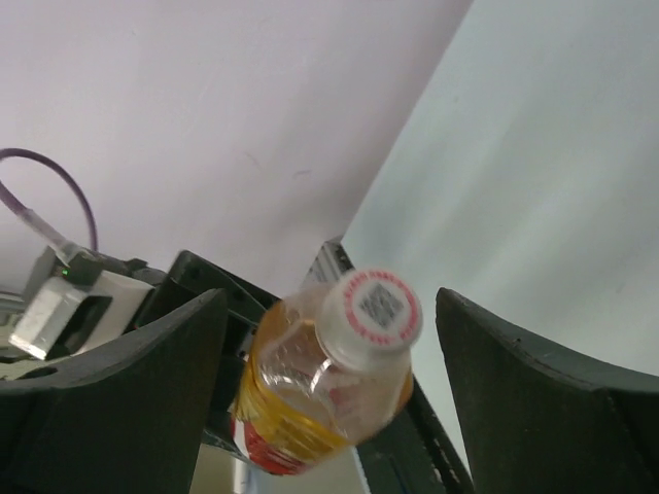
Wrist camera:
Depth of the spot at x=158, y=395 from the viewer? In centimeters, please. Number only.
6.4
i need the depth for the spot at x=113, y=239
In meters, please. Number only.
0.751
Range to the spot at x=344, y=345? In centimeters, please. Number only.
12.7
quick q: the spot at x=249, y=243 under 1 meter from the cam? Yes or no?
Yes
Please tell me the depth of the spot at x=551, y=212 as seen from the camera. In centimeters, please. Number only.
41.7
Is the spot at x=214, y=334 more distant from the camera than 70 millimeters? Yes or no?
Yes
